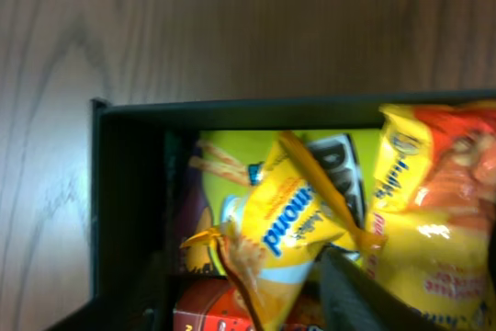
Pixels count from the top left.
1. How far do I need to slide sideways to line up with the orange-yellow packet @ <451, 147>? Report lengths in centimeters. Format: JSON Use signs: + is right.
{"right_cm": 7.7}
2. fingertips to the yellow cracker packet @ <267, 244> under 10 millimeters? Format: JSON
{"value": false}
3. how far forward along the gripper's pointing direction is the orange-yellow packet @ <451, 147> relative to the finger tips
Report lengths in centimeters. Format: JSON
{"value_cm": 2.9}
